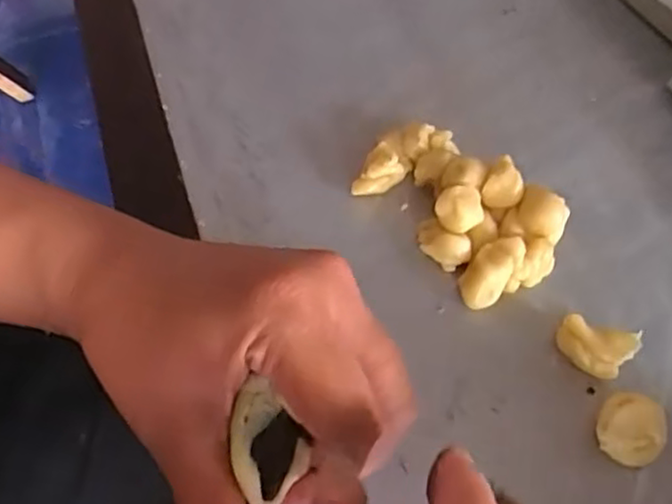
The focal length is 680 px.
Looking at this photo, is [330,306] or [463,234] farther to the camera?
[463,234]

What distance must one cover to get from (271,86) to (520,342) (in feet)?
0.658

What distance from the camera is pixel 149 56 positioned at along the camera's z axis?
1.295ft

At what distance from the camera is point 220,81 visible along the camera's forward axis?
390mm

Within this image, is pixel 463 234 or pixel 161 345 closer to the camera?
pixel 161 345

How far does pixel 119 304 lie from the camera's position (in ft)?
0.758

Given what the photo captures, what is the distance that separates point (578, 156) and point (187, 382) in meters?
0.251

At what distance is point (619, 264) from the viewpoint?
0.324 m

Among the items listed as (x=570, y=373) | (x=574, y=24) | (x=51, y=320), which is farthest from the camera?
(x=574, y=24)

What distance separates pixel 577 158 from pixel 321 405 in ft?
0.758

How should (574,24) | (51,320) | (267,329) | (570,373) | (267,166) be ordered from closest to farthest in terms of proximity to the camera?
(267,329)
(51,320)
(570,373)
(267,166)
(574,24)

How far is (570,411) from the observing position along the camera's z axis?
282mm

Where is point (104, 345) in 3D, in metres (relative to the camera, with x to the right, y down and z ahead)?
(-0.077, 0.031, 0.231)

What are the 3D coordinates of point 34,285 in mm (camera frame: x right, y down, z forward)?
(-105, 12, 241)

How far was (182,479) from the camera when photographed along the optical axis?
0.219 metres

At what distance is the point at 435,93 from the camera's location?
0.390 m

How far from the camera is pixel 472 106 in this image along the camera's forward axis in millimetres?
389

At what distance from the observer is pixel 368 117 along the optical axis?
366 mm

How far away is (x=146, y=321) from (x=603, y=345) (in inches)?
7.18

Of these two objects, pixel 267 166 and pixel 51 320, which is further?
pixel 267 166

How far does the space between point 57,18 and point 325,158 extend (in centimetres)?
213.4

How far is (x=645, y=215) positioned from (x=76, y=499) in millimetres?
336

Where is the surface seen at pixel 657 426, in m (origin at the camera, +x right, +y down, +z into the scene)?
(0.123, 0.066, 0.259)
